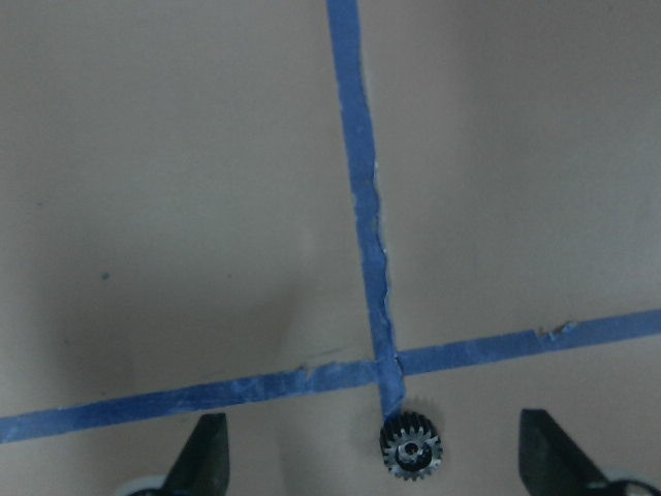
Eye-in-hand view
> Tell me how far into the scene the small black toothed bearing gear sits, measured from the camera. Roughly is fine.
approximately 177 mm
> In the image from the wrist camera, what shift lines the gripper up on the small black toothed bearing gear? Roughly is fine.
16 mm right; 18 mm down
